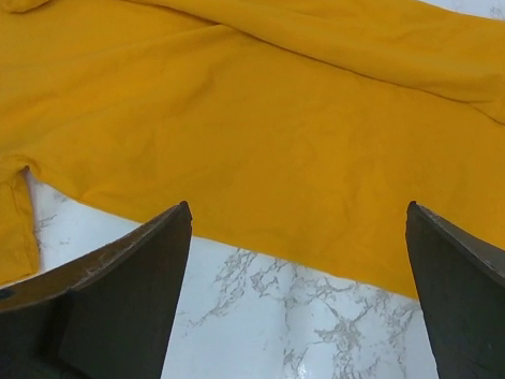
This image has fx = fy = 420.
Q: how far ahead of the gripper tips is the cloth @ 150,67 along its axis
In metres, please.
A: 0.211 meters.
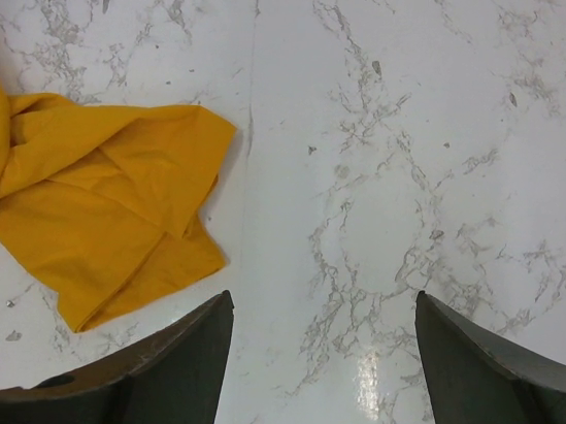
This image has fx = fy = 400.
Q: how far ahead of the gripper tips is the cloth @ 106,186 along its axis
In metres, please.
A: 0.161 meters.
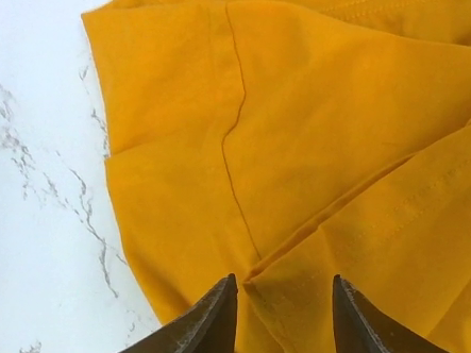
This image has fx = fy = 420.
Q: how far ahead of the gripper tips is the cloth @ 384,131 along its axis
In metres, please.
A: 0.070 meters.
